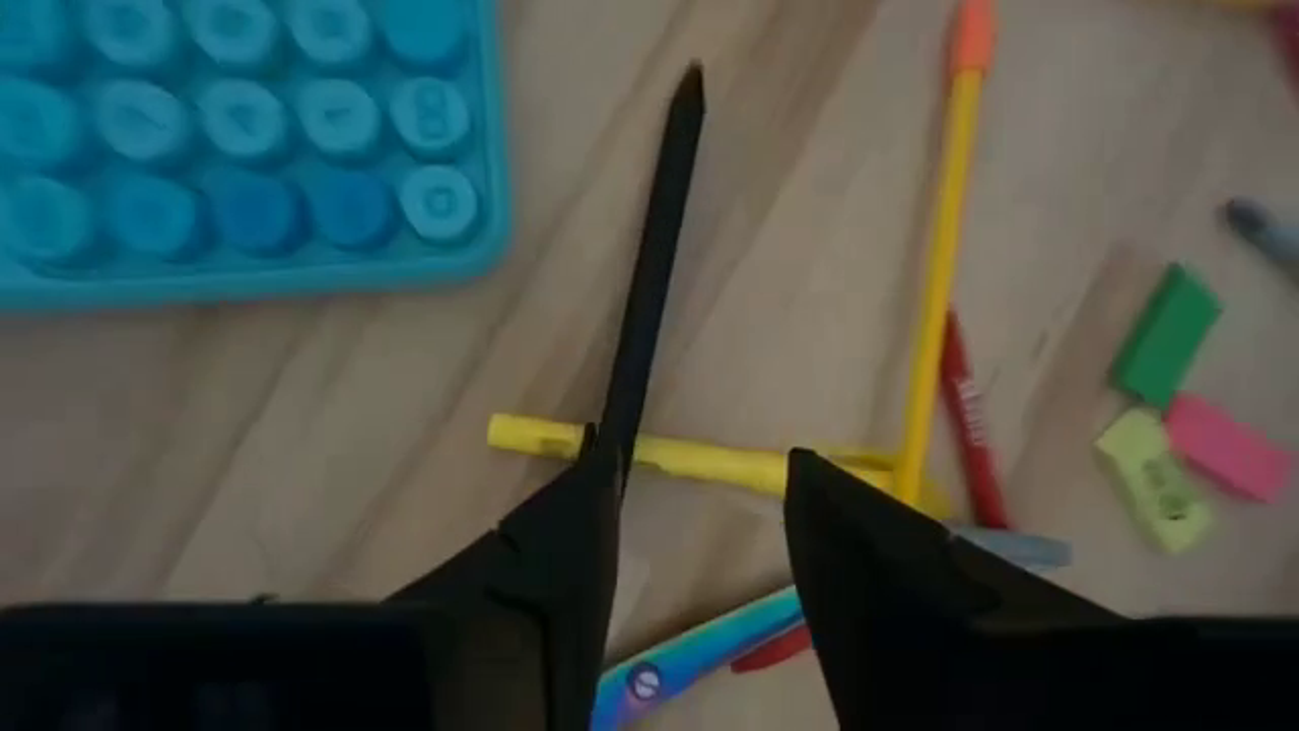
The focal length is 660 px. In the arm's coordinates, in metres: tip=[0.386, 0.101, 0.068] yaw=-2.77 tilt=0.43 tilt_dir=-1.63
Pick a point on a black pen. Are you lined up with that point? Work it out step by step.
Black pen: pixel (654, 285)
Where the gripper would land: (639, 452)
Offset right in the picture ≈ 0.003 m
Offset up in the picture ≈ 0.045 m
Picture right, in the arm's axes = (cos(yaw), sin(yaw)) = (cos(-2.77), sin(-2.77)) = (-0.932, -0.363)
Picture up, in the arm's axes = (-sin(yaw), cos(yaw)) = (0.363, -0.932)
Move = offset right × picture right + offset up × picture up = 0.003 × (-0.932, -0.363) + 0.045 × (0.363, -0.932) = (0.014, -0.043) m
New position = tip + move = (0.386, 0.101) + (0.014, -0.043) = (0.400, 0.058) m
Distance to move = √(0.014² + (-0.043)²) = 0.045 m
Lined up (within 0.02 m)? 0.045 ≥ 0.02, so no
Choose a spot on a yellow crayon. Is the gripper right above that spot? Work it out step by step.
Yellow crayon: pixel (699, 466)
Where the gripper would land: (639, 452)
Offset right in the picture ≈ 0.017 m
Offset up in the picture ≈ -0.004 m
Picture right, in the arm's axes = (cos(yaw), sin(yaw)) = (cos(-2.77), sin(-2.77)) = (-0.932, -0.363)
Picture up, in the arm's axes = (-sin(yaw), cos(yaw)) = (0.363, -0.932)
Move = offset right × picture right + offset up × picture up = 0.017 × (-0.932, -0.363) + (-0.004) × (0.363, -0.932) = (-0.017, -0.002) m
New position = tip + move = (0.386, 0.101) + (-0.017, -0.002) = (0.369, 0.099) m
Distance to move = √((-0.017)² + (-0.002)²) = 0.017 m
Lined up (within 0.02 m)? 0.017 < 0.02, so yes
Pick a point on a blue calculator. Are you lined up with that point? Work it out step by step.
Blue calculator: pixel (242, 141)
Where the gripper would land: (639, 452)
Offset right in the picture ≈ -0.091 m
Offset up in the picture ≈ 0.070 m
Picture right, in the arm's axes = (cos(yaw), sin(yaw)) = (cos(-2.77), sin(-2.77)) = (-0.932, -0.363)
Picture up, in the arm's axes = (-sin(yaw), cos(yaw)) = (0.363, -0.932)
Move = offset right × picture right + offset up × picture up = -0.091 × (-0.932, -0.363) + 0.070 × (0.363, -0.932) = (0.110, -0.032) m
New position = tip + move = (0.386, 0.101) + (0.110, -0.032) = (0.496, 0.069) m
Distance to move = √(0.110² + (-0.032)²) = 0.115 m
Lined up (within 0.02 m)? 0.115 ≥ 0.02, so no
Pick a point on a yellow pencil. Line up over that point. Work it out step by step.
Yellow pencil: pixel (938, 242)
Where the gripper would land: (639, 452)
Offset right in the picture ≈ 0.087 m
Offset up in the picture ≈ 0.059 m
Picture right, in the arm's axes = (cos(yaw), sin(yaw)) = (cos(-2.77), sin(-2.77)) = (-0.932, -0.363)
Picture up, in the arm's axes = (-sin(yaw), cos(yaw)) = (0.363, -0.932)
Move = offset right × picture right + offset up × picture up = 0.087 × (-0.932, -0.363) + 0.059 × (0.363, -0.932) = (-0.060, -0.087) m
New position = tip + move = (0.386, 0.101) + (-0.060, -0.087) = (0.326, 0.014) m
Distance to move = √((-0.060)² + (-0.087)²) = 0.106 m
Lined up already (within 0.02 m)? 0.106 ≥ 0.02, so no
